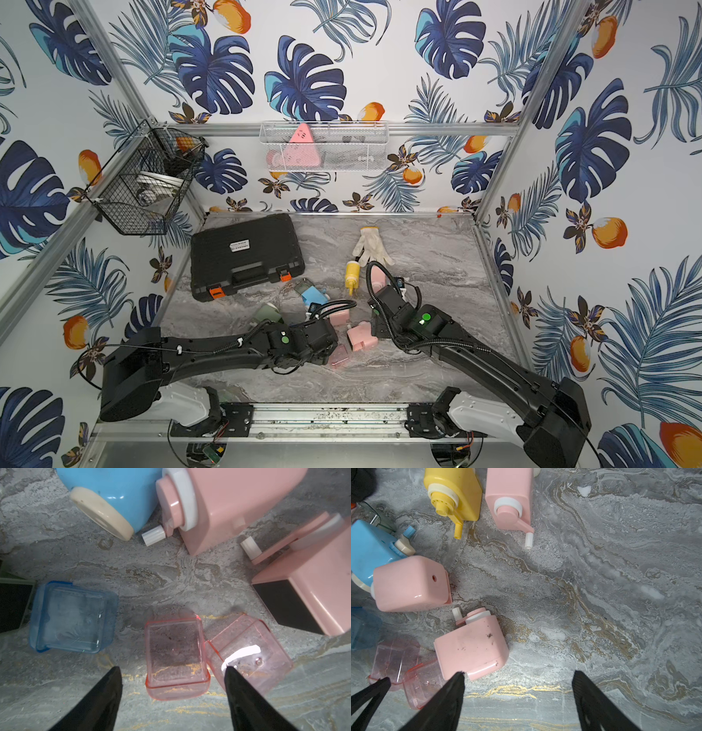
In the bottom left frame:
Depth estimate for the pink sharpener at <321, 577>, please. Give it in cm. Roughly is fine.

about 10 cm

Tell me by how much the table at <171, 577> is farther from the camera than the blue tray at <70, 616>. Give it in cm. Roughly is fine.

about 3 cm

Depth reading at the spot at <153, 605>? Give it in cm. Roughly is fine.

about 15 cm

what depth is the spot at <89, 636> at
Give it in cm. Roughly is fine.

about 12 cm

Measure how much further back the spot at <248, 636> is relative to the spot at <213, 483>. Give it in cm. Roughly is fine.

about 6 cm

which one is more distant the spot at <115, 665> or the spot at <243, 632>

the spot at <115, 665>

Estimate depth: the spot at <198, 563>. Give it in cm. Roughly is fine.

about 15 cm

